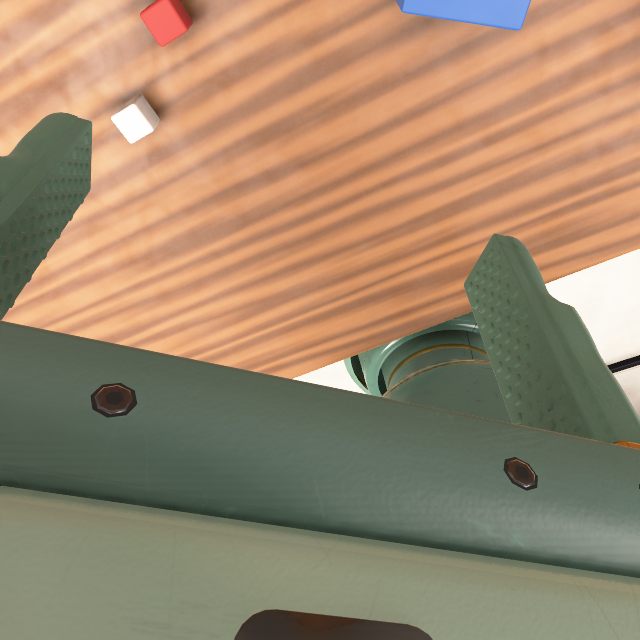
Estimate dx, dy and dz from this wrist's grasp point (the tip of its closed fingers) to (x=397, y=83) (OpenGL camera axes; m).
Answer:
(0.061, 0.137, -0.227)

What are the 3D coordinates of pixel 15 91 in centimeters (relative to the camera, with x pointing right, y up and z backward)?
(-21.7, 16.3, -38.0)

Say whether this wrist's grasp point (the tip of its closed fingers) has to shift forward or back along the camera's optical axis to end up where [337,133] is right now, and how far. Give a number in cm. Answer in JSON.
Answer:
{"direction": "forward", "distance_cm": 25.1}

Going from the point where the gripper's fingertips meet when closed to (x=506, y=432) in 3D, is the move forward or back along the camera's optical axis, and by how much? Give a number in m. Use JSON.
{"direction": "back", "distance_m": 0.076}

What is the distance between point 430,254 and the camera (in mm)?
471

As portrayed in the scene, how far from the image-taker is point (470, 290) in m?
0.160

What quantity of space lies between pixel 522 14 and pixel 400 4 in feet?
0.222

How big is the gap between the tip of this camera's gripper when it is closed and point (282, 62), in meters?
0.264

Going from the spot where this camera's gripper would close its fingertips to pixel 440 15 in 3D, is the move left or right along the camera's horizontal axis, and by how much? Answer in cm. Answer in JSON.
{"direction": "right", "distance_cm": 7.3}

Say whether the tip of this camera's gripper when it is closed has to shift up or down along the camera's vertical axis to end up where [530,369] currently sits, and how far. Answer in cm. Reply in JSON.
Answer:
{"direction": "down", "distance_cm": 4.2}

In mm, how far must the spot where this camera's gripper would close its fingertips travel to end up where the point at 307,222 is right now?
305

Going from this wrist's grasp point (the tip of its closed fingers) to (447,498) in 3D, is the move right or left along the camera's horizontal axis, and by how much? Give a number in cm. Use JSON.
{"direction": "right", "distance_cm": 2.1}

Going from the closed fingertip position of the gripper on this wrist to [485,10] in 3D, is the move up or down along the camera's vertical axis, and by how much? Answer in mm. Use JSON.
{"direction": "up", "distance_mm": 140}

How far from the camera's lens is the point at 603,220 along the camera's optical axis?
44.9 cm

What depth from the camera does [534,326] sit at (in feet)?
0.409

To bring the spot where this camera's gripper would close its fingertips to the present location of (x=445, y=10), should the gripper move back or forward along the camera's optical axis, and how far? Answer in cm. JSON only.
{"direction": "forward", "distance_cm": 14.5}

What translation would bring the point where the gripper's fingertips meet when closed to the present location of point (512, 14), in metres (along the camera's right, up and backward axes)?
(0.113, 0.139, -0.146)

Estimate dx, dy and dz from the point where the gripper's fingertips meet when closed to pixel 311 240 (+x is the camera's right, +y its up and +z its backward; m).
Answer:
(-0.001, 0.038, -0.312)
